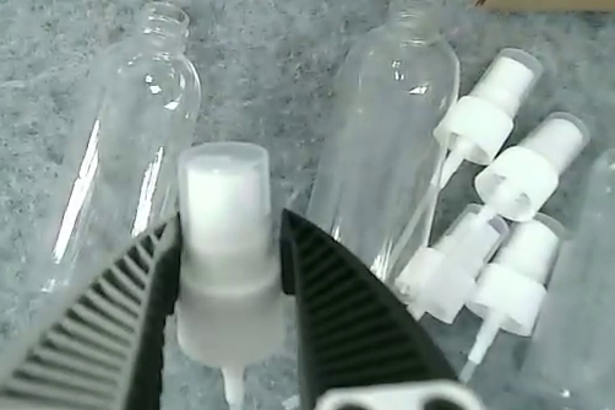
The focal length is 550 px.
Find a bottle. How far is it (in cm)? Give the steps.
Position in the image: (373, 200)
Endpoints: (333, 119), (438, 142)
Span in the image = sqrt((438 - 333)^2 + (142 - 119)^2) = 107 px
Physical span ≈ 4.0 cm
Depth = focal length * physical span / span in the image = 550 * 4.0 / 107 = 20.6 cm
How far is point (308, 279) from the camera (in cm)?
10.9
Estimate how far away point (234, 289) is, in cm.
12.3
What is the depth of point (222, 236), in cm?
12.1
